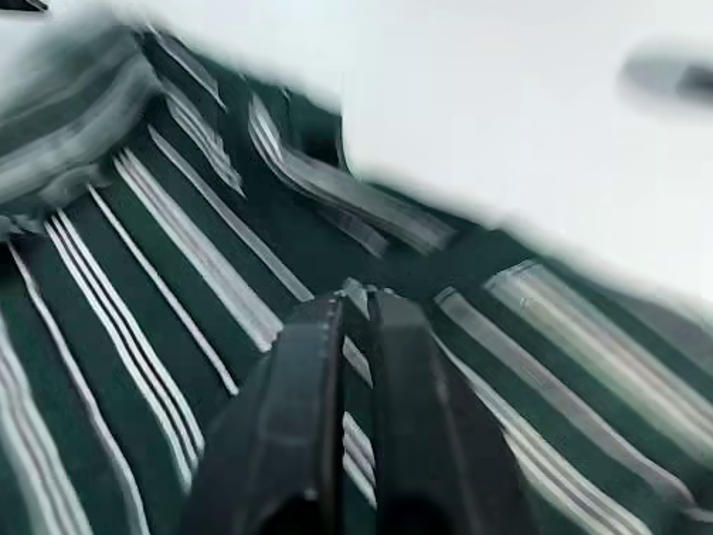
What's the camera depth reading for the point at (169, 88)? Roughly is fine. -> 247 mm
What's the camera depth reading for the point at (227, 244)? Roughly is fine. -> 191 mm
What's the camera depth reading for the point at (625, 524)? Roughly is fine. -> 126 mm
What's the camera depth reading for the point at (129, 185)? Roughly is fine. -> 212 mm
